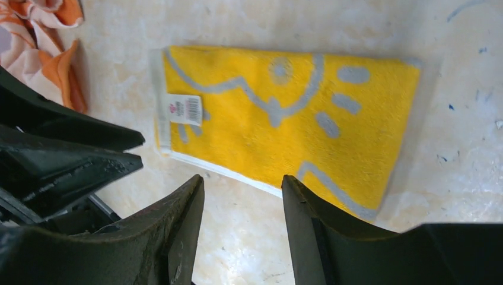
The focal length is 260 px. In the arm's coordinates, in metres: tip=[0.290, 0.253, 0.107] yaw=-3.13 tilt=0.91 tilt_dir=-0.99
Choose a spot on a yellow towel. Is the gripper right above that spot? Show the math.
Yellow towel: at (306, 111)
Spot straight below the gripper: (297, 159)
Gap right in the picture ≈ 0.008 m
Gap up in the picture ≈ 0.039 m
Picture right, in the arm's axes = (cos(yaw), sin(yaw)) = (cos(-3.13), sin(-3.13)) = (-1.000, -0.012)
Picture up, in the arm's axes = (-sin(yaw), cos(yaw)) = (0.012, -1.000)
Move = gap right × picture right + gap up × picture up = 0.008 × (-1.000, -0.012) + 0.039 × (0.012, -1.000) = (-0.008, -0.039) m
Target = tip + move = (0.290, 0.253) + (-0.008, -0.039) = (0.282, 0.214) m
Distance to move = √((-0.008)² + (-0.039)²) = 0.040 m
Lined up (within 0.02 m)? 0.040 ≥ 0.02, so no
